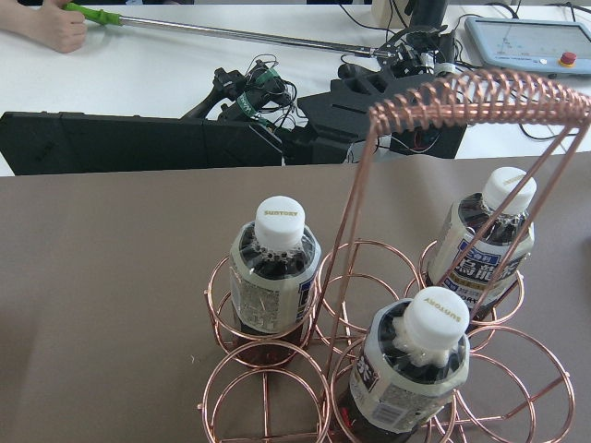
Which is closer: the point at [387, 315], the point at [168, 314]?
the point at [387, 315]

Depth-wise, which is further back, the point at [582, 365] or the point at [116, 129]?
the point at [116, 129]

If I'm looking through this camera, how far away is the point at [377, 189]?
about 57.0 centimeters

At what distance from the camera does the point at [475, 58] appear?
about 98.3 centimeters

